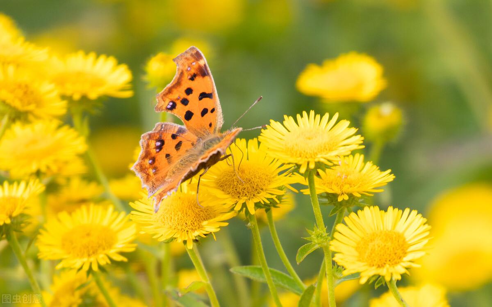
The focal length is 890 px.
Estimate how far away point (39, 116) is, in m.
0.31
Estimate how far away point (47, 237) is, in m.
0.27
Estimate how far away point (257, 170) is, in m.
0.26
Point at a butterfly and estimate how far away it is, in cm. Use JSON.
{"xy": [187, 139], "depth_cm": 28.5}
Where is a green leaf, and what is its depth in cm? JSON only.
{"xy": [275, 276], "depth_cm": 25.0}
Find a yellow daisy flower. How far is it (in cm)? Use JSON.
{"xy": [180, 216], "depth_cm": 24.9}
